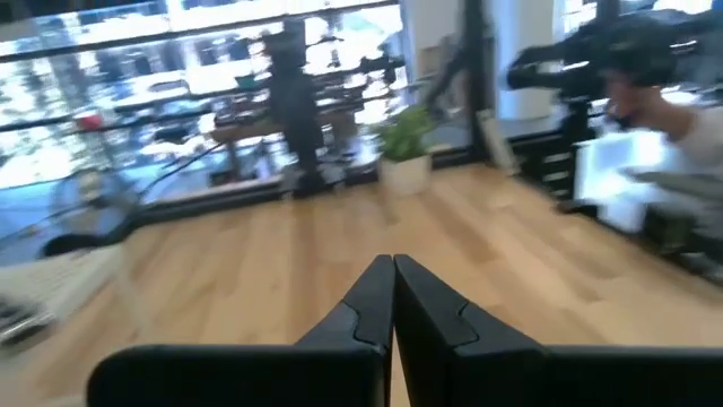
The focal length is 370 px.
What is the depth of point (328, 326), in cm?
6.4
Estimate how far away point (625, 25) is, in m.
0.336
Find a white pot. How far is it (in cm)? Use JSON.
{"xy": [402, 175], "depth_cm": 63.6}
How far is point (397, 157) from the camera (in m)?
0.619
